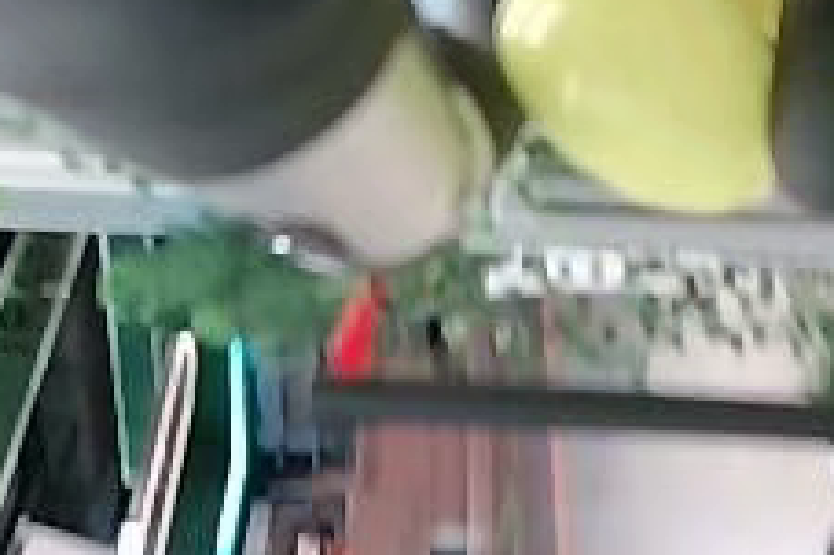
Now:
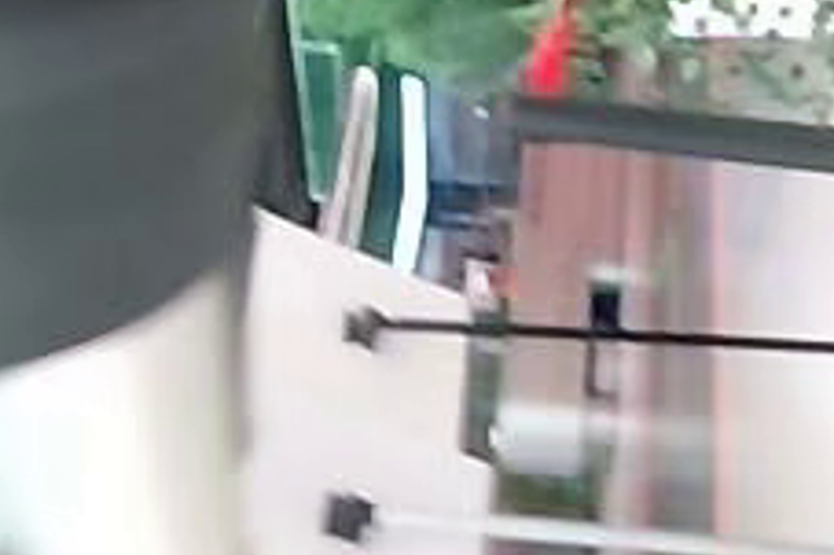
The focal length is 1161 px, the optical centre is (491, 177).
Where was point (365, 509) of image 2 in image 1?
out of view
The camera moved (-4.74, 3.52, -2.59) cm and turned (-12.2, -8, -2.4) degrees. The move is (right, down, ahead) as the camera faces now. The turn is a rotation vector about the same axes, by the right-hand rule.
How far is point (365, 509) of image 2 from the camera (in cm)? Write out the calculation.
Same point in image 1: out of view, so can't triangulate
Depth ≈ 117.9 cm
